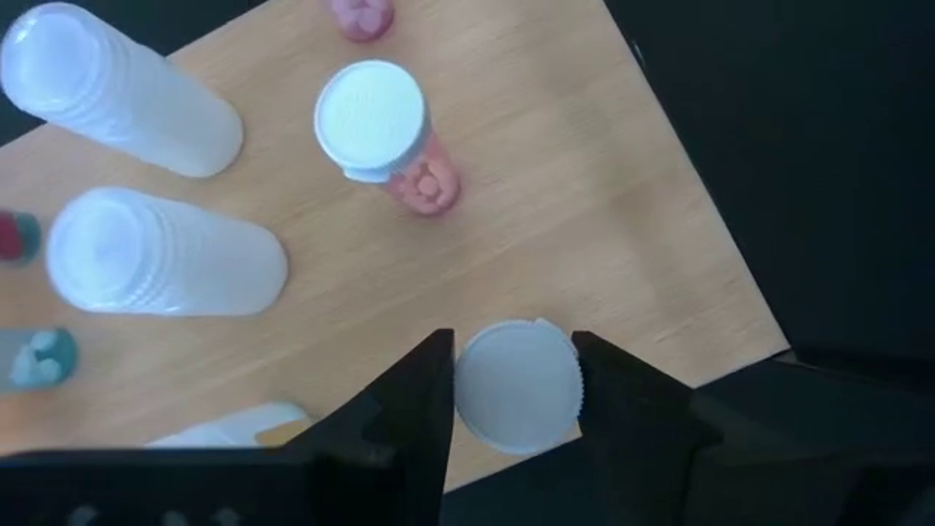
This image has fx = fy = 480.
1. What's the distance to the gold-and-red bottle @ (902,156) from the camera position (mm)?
I can't see the gold-and-red bottle here.
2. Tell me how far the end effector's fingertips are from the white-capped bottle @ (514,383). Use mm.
14 millimetres
